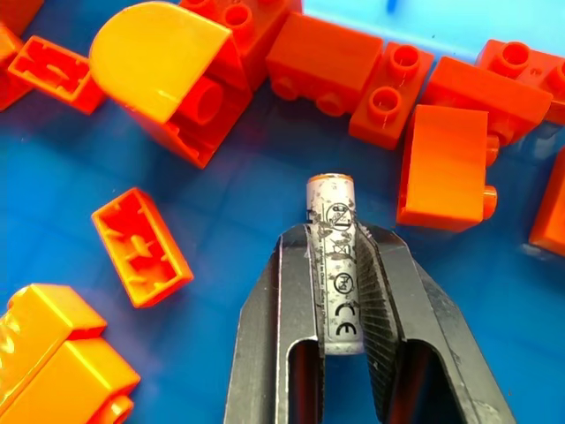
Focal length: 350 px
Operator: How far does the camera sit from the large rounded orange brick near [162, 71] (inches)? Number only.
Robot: 3.6
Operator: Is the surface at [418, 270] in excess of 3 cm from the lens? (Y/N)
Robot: Y
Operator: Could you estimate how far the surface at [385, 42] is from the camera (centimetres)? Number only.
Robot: 12.8
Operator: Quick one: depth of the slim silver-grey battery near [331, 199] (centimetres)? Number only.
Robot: 9.6
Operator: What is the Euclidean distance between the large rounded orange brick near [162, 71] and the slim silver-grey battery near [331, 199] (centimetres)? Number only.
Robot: 5.6
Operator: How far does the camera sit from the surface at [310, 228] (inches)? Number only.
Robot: 3.8
